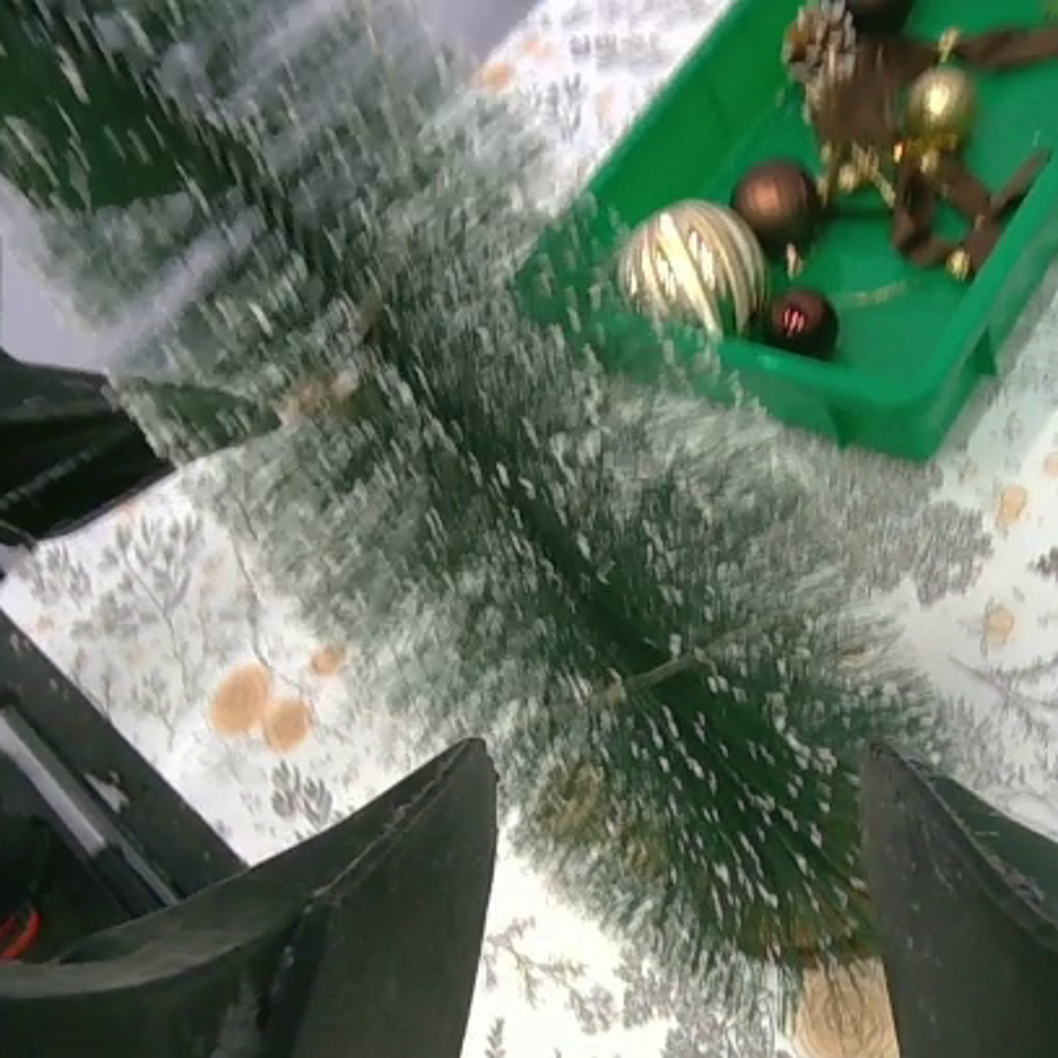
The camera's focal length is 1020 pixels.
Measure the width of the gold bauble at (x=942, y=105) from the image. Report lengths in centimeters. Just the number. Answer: 3.7
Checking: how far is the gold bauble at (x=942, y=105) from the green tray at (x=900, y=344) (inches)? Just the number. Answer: 5.4
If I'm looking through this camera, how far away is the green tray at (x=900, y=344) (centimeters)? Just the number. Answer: 49.2
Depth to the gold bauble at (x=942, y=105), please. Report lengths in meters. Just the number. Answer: 0.519
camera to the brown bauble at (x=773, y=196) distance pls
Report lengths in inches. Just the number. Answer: 20.5
